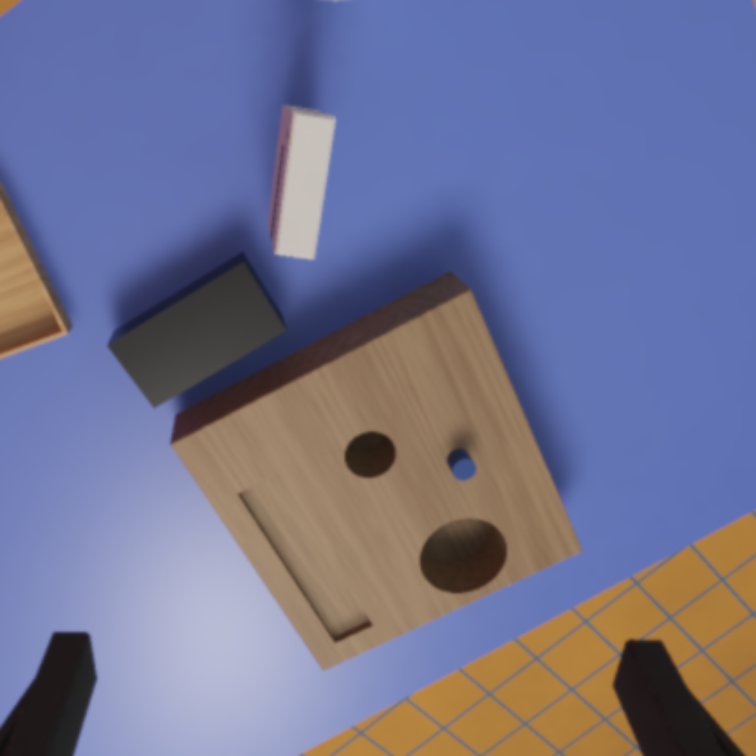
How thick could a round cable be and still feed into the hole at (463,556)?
approximately 4.0cm
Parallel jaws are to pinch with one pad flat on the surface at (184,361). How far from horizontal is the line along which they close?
approximately 90 degrees
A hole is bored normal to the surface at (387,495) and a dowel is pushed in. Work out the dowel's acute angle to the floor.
approximately 90 degrees
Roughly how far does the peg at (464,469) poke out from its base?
approximately 1.0cm
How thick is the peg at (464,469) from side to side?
approximately 1.0cm
